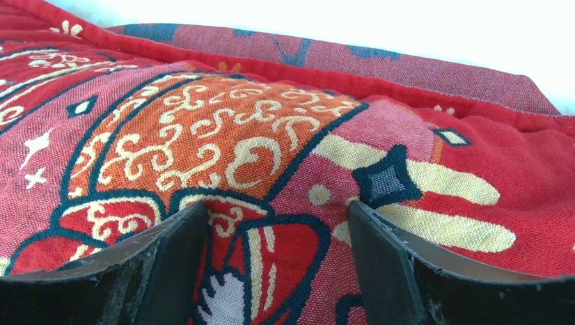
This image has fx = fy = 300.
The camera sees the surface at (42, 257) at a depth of 14.3 cm.
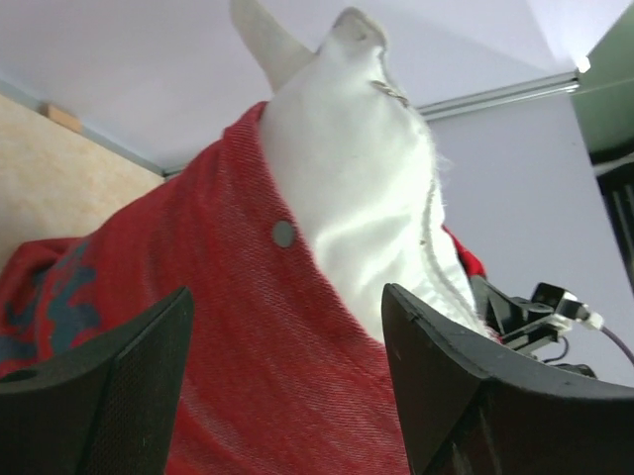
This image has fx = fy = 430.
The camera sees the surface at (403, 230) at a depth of 22.8 cm.
